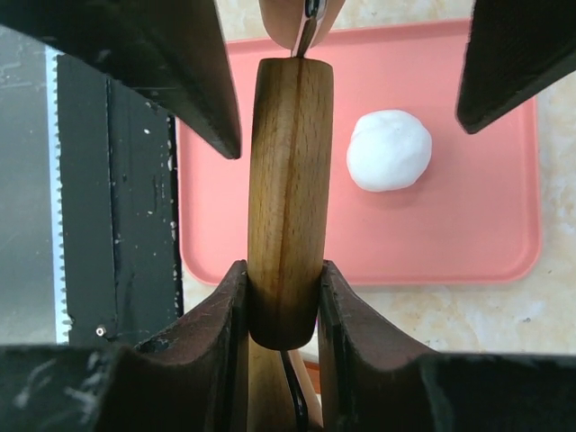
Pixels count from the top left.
- camera depth of the spot at pixel (x=480, y=109): 101 millimetres
- farther item, the wooden rolling pin near (x=288, y=179) vs the spot at pixel (x=157, y=125): The spot at pixel (x=157, y=125)
- the spot at pixel (x=289, y=306) depth: 118 millimetres
- depth excess of the spot at pixel (x=251, y=77) over the spot at pixel (x=419, y=158): 60 millimetres
- camera-to-spot at pixel (x=571, y=104) distance: 313 millimetres
- range to the spot at pixel (x=519, y=142): 318 millimetres
- distance between the spot at pixel (x=480, y=109) and the wooden rolling pin near (x=288, y=179): 54 millimetres
